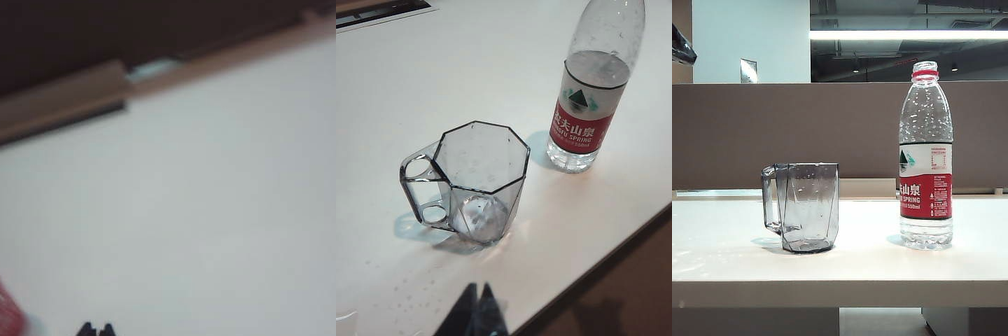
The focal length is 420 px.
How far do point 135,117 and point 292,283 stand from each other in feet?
1.308

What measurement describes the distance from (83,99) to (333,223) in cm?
53.4

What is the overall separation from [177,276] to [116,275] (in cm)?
5.5

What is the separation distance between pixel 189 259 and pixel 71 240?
136 millimetres

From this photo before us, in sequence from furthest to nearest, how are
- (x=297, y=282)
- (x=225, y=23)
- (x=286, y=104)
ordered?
(x=225, y=23) > (x=286, y=104) > (x=297, y=282)

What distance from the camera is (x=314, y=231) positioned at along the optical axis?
325 millimetres

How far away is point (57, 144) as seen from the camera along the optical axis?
2.116 feet

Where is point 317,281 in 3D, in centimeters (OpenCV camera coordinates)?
(9.9, 7.6, 28.6)

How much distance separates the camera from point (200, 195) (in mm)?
409

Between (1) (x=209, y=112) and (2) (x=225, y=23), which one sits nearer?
(1) (x=209, y=112)

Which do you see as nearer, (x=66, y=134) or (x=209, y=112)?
(x=209, y=112)

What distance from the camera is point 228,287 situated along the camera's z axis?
303mm

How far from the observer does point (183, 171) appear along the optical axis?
456mm

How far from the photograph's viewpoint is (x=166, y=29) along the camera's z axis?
706mm

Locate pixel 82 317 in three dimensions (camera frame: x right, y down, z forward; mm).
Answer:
(-67, 116, 321)

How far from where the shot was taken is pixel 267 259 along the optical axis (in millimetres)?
316

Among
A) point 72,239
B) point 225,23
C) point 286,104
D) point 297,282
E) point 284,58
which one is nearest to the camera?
point 297,282

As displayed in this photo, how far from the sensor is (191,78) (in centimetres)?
69.6

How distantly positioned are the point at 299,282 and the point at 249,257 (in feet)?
0.141

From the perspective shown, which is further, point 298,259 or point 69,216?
point 69,216

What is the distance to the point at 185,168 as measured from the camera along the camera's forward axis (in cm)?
45.9

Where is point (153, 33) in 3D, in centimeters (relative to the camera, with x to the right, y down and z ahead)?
(-2.5, -22.5, 70.9)

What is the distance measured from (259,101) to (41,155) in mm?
322
